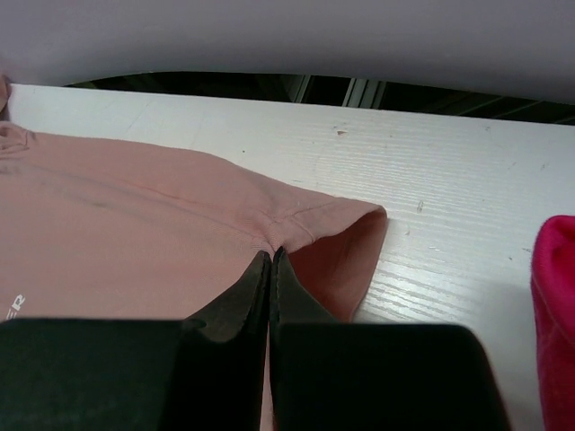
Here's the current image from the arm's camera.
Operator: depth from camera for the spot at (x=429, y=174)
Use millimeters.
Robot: 230 mm.
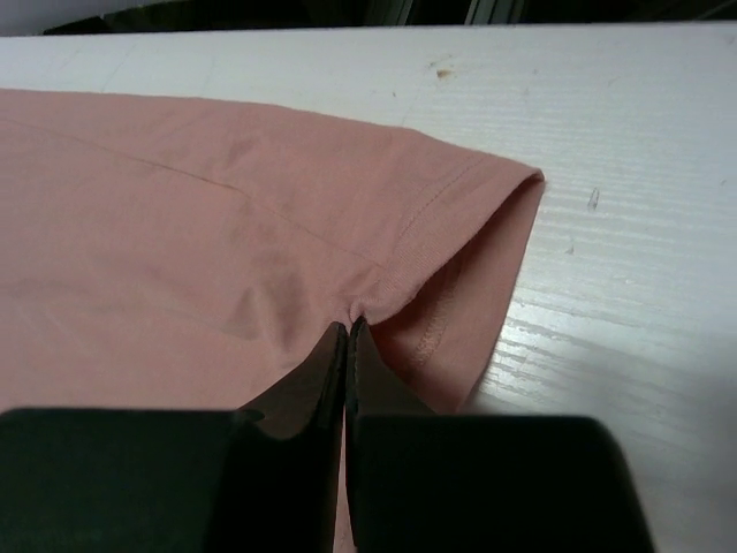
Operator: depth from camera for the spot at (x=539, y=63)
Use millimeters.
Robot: 171 mm.
